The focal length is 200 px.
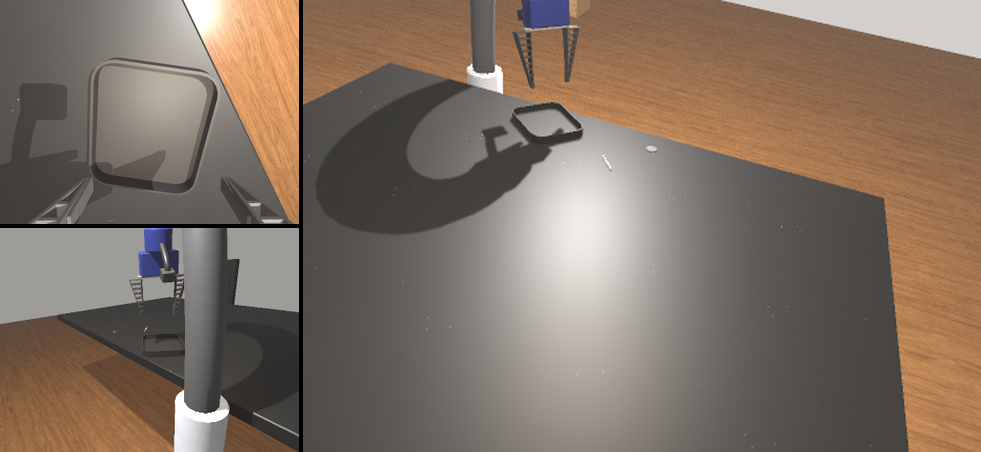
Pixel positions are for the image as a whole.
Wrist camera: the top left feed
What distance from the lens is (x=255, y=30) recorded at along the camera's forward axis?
884mm

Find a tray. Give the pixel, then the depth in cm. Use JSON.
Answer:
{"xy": [150, 125], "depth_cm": 22.7}

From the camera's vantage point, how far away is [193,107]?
8.52 inches

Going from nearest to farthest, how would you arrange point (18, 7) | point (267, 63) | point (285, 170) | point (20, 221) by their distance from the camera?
point (18, 7) → point (20, 221) → point (267, 63) → point (285, 170)

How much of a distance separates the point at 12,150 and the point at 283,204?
1499 mm

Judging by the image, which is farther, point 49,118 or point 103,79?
point 49,118

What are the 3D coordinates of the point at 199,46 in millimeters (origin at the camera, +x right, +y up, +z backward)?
(50, 64, -196)

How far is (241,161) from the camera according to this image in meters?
0.242

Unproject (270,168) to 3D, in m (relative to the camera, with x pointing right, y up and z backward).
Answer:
(0.696, -0.328, -1.145)

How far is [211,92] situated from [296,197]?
1406mm

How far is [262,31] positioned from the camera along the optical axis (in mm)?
884

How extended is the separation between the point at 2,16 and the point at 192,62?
0.630 ft

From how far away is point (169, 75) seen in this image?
20.5cm

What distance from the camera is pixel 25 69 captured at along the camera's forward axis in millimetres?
214

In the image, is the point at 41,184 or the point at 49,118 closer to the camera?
the point at 49,118

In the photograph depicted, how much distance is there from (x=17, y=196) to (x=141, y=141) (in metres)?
0.202

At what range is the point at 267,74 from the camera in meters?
0.952

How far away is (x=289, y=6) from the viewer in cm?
84.4
